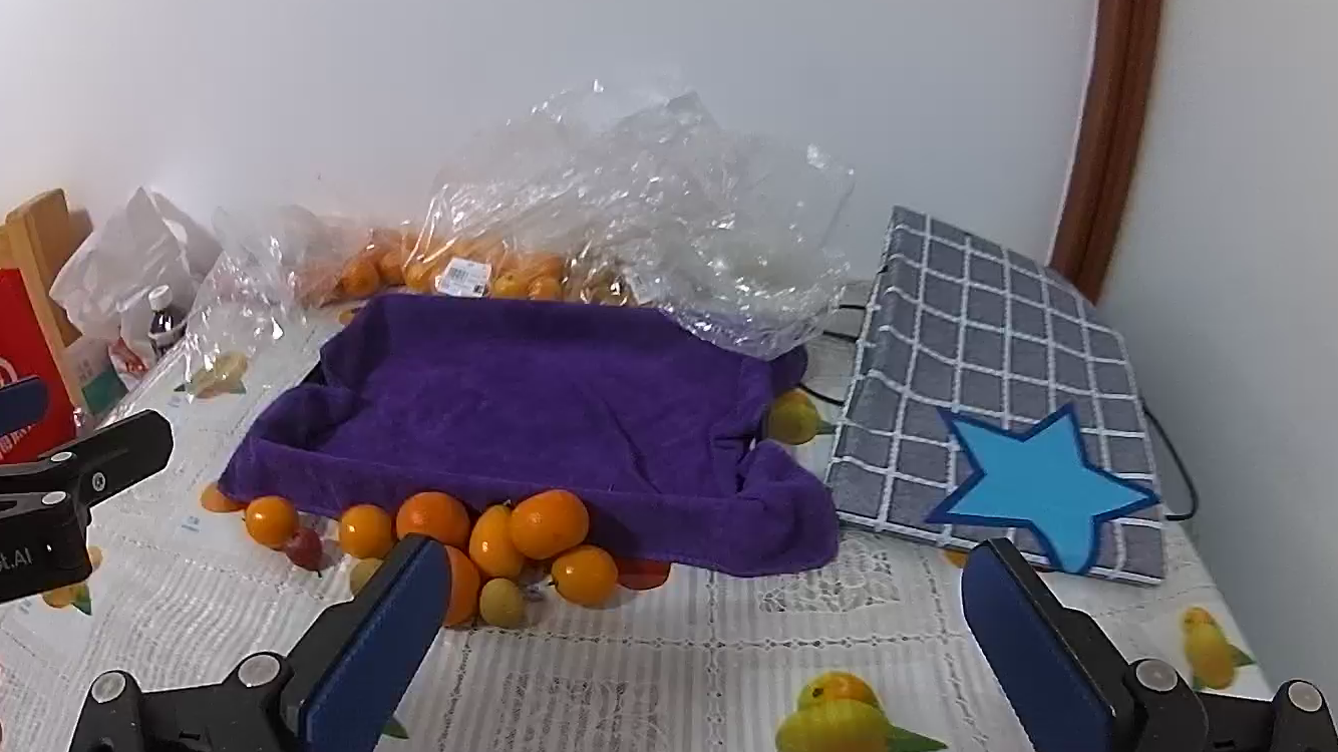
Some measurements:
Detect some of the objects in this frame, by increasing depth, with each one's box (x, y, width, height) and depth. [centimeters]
1. orange fruit: [443, 546, 39, 81]; 27.6 cm
2. orange fruit: [244, 496, 56, 52]; 28.8 cm
3. orange fruit: [511, 489, 78, 71]; 29.1 cm
4. orange fruit: [552, 545, 66, 62]; 29.1 cm
5. orange fruit: [338, 504, 58, 54]; 29.5 cm
6. orange fruit: [467, 504, 59, 76]; 29.6 cm
7. orange fruit: [395, 491, 76, 56]; 30.0 cm
8. orange fruit: [614, 556, 57, 35]; 32.2 cm
9. blue star: [928, 405, 230, 168]; 35.9 cm
10. purple towel: [220, 295, 618, 281]; 41.9 cm
11. gray checkered cloth: [826, 208, 338, 376]; 47.1 cm
12. orange fruit: [338, 255, 43, 45]; 54.2 cm

